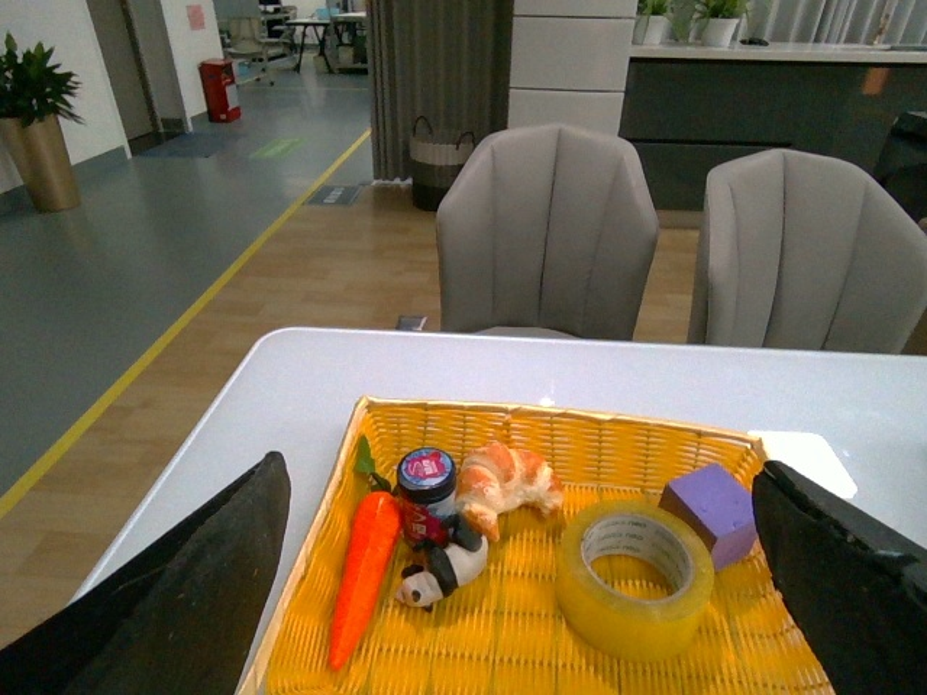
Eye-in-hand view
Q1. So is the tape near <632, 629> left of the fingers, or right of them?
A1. right

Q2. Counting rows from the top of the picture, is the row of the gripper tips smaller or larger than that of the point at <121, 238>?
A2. larger

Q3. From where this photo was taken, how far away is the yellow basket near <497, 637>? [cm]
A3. around 42 cm

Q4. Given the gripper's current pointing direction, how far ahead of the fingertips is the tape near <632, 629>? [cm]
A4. around 16 cm

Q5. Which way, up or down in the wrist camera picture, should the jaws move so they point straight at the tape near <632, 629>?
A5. down

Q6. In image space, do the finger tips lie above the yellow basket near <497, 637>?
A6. yes

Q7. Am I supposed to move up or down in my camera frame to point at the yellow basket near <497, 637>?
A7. down

